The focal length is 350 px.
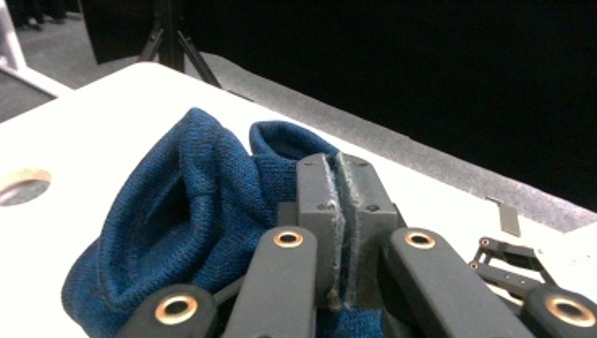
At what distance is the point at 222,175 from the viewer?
0.360ft

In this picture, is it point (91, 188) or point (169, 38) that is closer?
point (91, 188)

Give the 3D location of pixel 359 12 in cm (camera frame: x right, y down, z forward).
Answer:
(20.5, -52.3, 115.2)

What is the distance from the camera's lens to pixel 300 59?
1346 millimetres

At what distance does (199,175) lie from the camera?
10.8 centimetres

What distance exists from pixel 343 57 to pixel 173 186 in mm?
1236

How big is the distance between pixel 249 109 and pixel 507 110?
1.008m

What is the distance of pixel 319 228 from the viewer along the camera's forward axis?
84 mm

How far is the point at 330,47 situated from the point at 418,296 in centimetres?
129.5

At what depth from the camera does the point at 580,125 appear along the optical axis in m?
1.059

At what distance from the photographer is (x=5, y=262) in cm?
25.2

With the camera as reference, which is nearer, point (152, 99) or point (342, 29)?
point (152, 99)

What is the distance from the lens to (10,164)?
1.037 ft

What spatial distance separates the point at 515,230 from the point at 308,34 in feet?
3.515

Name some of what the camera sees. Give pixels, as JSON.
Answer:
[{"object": "blue knit", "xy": [193, 211]}]

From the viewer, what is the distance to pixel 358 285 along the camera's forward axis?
88 millimetres

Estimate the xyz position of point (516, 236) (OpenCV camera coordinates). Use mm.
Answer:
(236, 73, 377)

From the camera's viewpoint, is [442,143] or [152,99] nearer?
[152,99]
